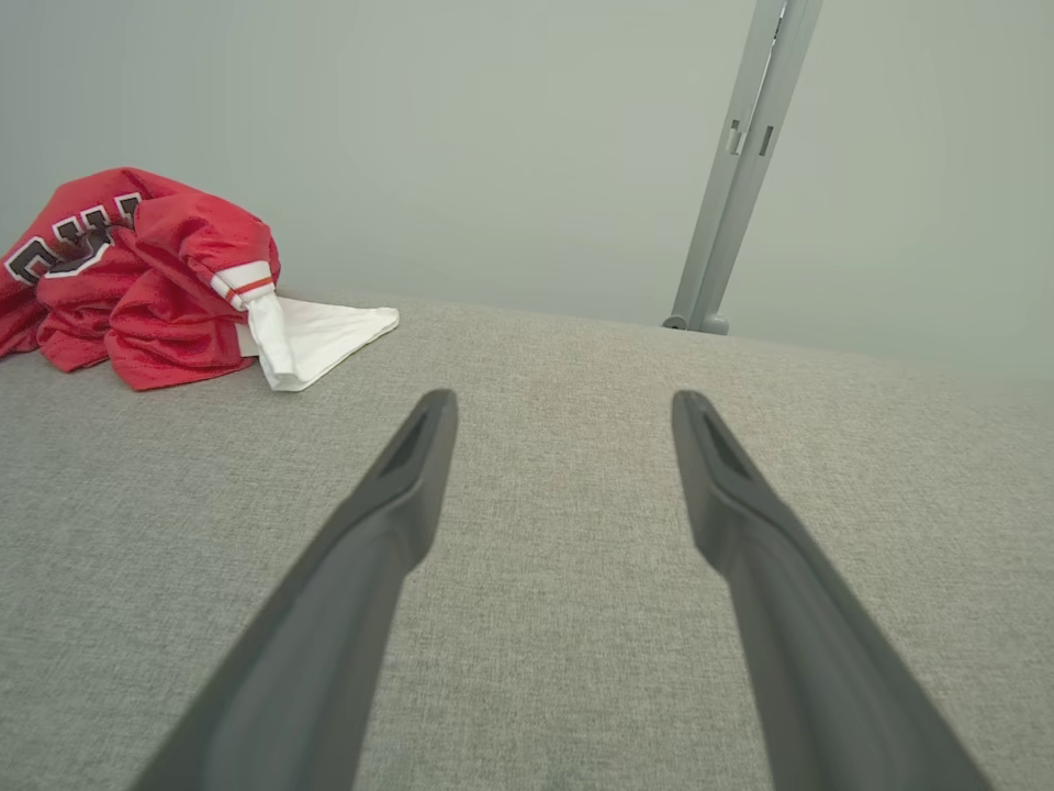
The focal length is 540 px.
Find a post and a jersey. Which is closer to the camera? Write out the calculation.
Post: pixel (749, 166), depth ≈ 67.7 cm
Jersey: pixel (97, 287), depth ≈ 28.5 cm
Compare the depths: 28.5 < 67.7
Closer to the camera: jersey
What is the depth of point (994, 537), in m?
0.27
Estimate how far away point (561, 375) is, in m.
0.34
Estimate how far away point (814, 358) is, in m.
0.44
